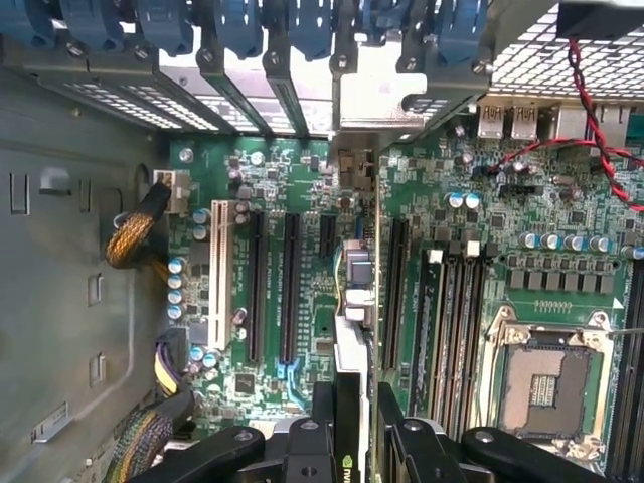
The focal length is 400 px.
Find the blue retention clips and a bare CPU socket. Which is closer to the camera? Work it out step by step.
Blue retention clips: pixel (243, 24), depth ≈ 10.5 cm
Bare CPU socket: pixel (548, 377), depth ≈ 23.6 cm
Depths: 10.5 < 23.6
Closer: blue retention clips
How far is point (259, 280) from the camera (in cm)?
23.0
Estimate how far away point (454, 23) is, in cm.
10.3
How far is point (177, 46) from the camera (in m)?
0.111
